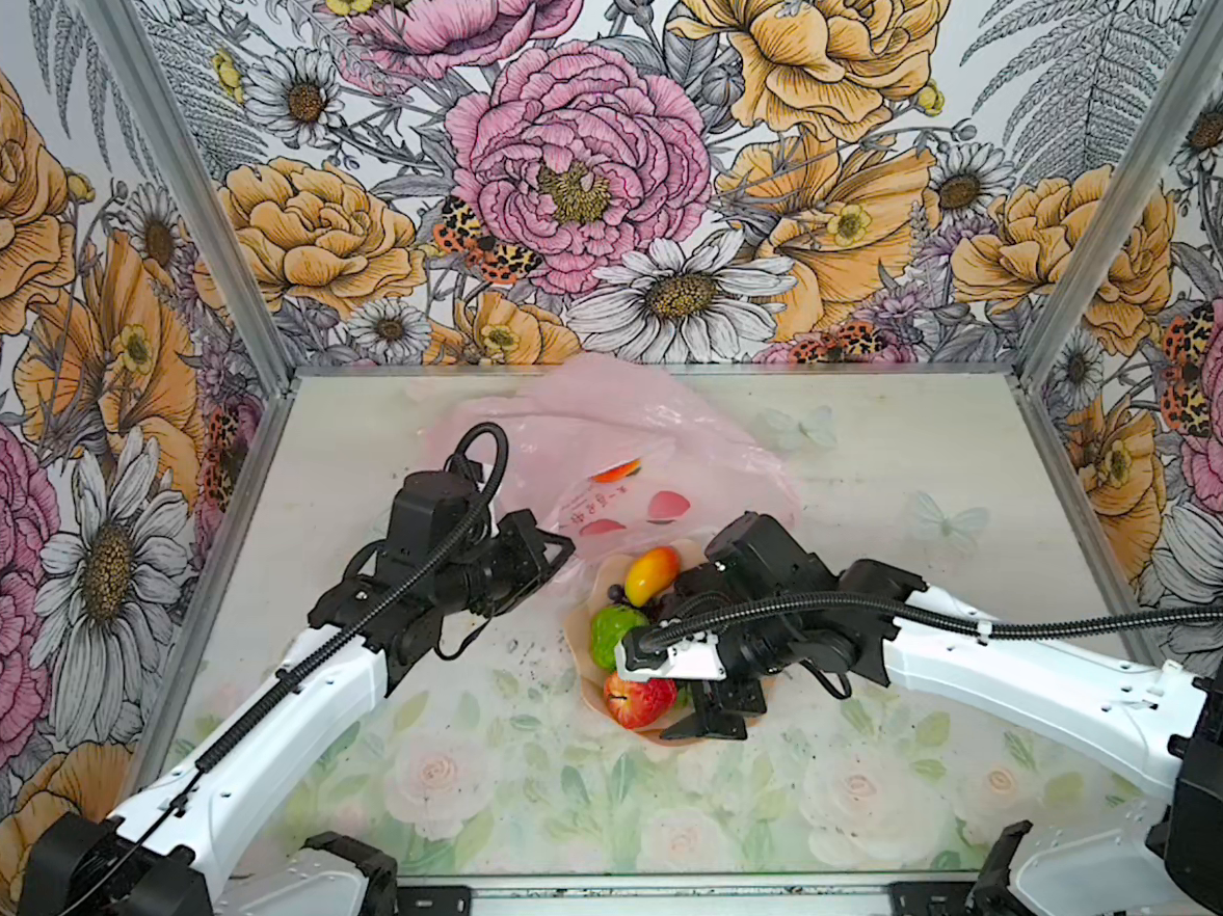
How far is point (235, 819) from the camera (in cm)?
44.5
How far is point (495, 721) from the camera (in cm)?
88.5
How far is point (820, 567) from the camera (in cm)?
63.9
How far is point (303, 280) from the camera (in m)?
1.16
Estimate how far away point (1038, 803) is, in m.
0.83
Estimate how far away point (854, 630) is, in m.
0.56
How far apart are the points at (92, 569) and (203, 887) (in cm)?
57.1
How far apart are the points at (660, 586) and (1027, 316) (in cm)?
75.5
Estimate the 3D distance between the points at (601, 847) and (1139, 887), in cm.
47.5
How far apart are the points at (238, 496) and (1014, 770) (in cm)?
107.1
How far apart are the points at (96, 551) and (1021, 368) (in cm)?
130.8
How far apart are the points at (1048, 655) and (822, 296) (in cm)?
77.9
